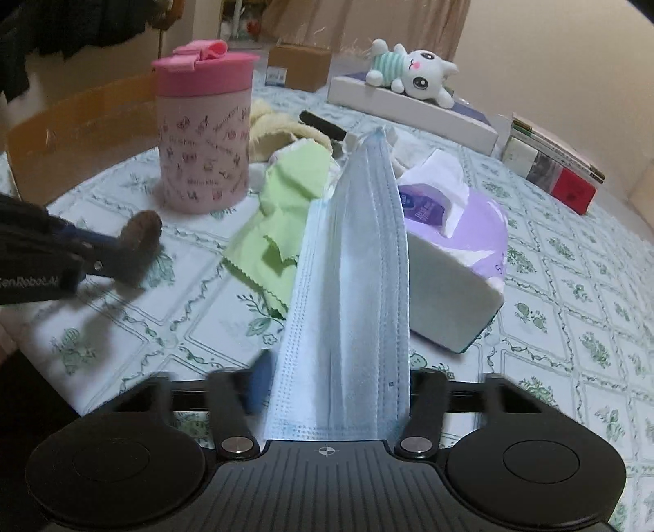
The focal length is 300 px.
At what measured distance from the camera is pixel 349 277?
0.133 metres

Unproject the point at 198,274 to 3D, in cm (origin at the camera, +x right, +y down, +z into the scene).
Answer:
(-8.9, -0.6, 19.8)

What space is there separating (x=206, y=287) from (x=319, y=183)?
0.403ft

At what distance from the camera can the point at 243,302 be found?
0.189 metres

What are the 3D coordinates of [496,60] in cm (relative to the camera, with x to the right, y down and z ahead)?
(75.1, -98.5, 93.3)

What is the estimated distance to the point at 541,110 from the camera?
3.252ft

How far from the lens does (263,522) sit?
1.43 inches

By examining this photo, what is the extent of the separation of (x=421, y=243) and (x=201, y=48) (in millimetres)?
197

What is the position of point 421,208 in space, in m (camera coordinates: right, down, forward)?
(0.055, -0.044, 0.169)

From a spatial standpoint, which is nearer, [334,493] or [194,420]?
[334,493]

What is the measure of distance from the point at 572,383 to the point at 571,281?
0.161 m

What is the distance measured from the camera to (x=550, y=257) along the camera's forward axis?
1.007 ft

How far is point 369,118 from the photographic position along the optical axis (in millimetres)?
512

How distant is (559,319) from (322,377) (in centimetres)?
24.1

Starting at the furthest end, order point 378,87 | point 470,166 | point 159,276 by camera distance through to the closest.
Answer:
point 378,87, point 470,166, point 159,276

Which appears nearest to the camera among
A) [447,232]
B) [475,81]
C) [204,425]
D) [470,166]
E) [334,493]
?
[334,493]

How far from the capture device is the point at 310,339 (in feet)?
0.551

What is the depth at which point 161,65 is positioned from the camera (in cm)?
15.4

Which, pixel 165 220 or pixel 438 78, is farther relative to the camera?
pixel 438 78

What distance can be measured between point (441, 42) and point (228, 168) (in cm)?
201.0

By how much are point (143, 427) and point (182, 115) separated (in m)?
0.213

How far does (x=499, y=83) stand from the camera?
1000mm

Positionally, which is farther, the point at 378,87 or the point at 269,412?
the point at 378,87
